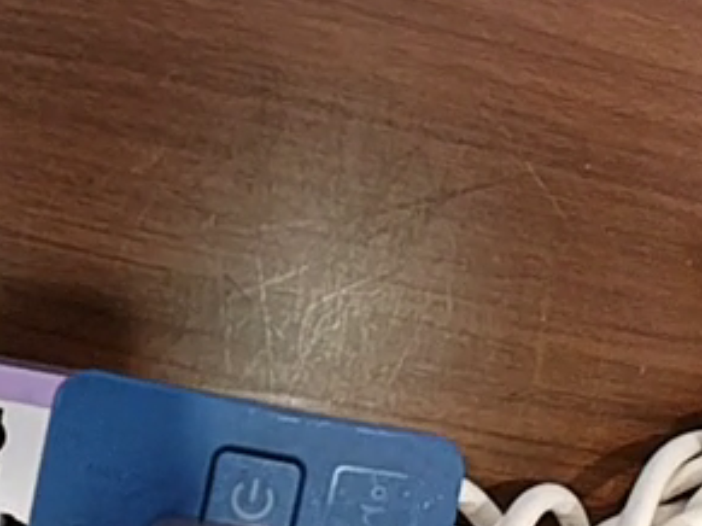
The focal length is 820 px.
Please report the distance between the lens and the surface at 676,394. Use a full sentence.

The camera sees the surface at 676,394 at a depth of 0.220 meters.

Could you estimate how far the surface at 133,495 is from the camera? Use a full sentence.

From the look of it, the surface at 133,495 is 0.106 meters from the camera.

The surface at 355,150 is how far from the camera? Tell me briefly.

The depth of the surface at 355,150 is 0.210 meters.

